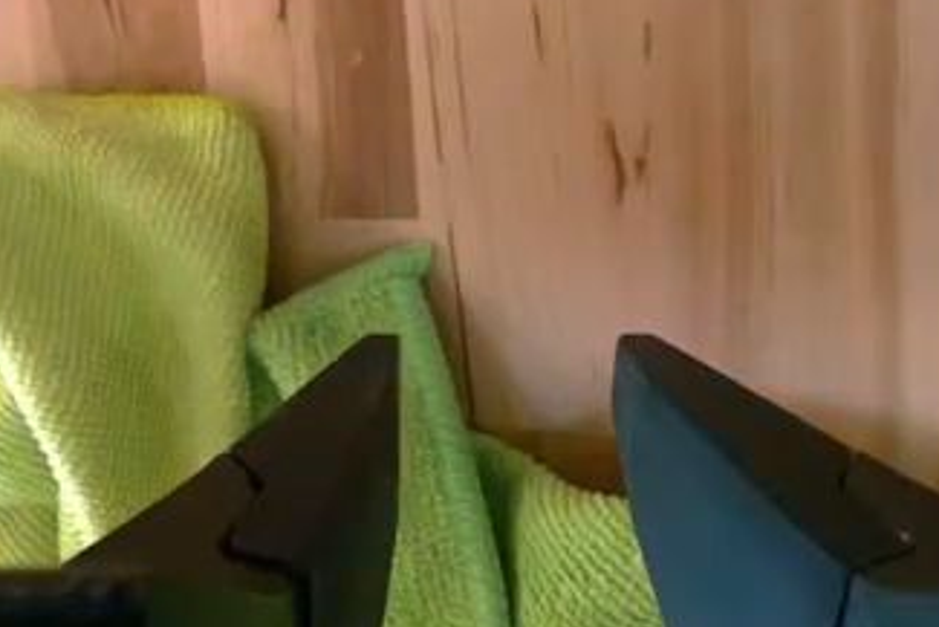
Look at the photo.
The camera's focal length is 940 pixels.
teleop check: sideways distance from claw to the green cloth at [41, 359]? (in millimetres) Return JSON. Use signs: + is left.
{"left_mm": 77}
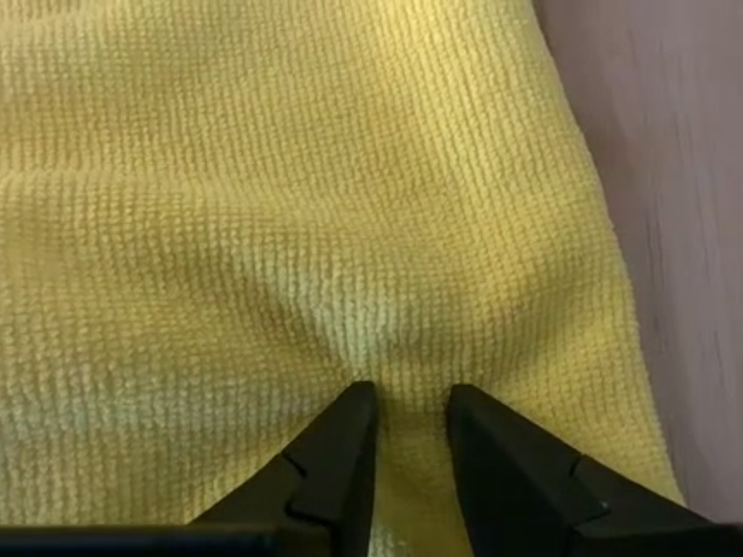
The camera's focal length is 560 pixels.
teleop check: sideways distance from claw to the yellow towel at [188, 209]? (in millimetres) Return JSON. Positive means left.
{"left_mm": 45}
